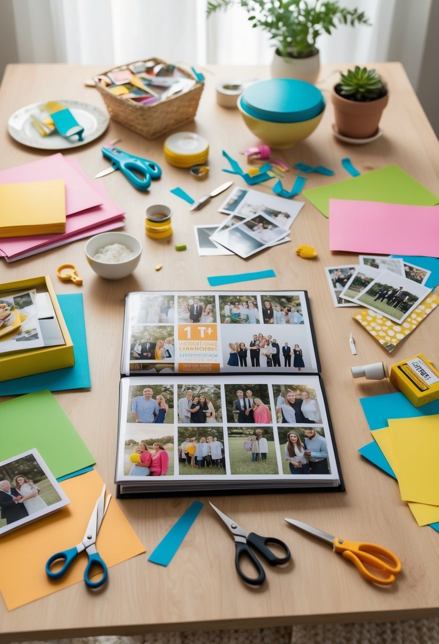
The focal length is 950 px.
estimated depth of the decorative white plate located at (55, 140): 207cm
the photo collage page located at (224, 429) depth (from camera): 150cm
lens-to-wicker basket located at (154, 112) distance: 203cm
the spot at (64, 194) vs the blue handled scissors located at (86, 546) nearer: the blue handled scissors located at (86, 546)
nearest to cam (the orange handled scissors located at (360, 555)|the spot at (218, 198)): the orange handled scissors located at (360, 555)
